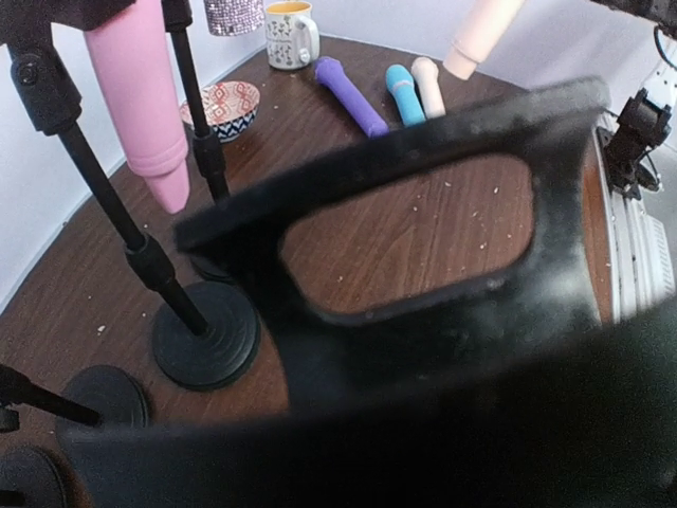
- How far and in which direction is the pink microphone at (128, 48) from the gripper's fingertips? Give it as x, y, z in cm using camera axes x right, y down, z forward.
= (-8.1, -13.1, 0.3)
